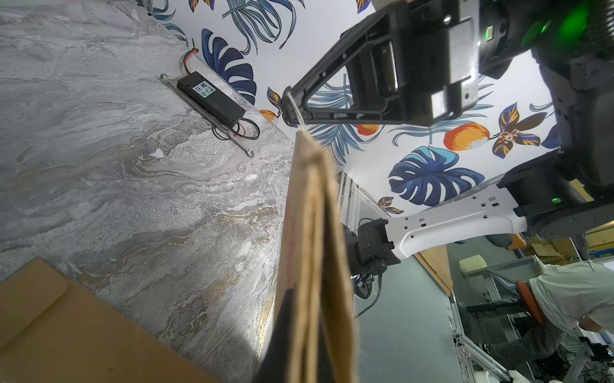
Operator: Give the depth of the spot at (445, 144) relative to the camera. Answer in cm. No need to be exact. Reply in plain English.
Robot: 58 centimetres or so.
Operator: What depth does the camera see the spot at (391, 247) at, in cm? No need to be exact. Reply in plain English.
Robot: It's about 42 centimetres away.
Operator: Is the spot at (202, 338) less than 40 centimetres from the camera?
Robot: yes
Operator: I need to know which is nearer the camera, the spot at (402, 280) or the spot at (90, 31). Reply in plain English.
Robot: Looks like the spot at (90, 31).
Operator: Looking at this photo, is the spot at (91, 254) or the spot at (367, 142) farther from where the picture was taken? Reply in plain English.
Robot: The spot at (367, 142).
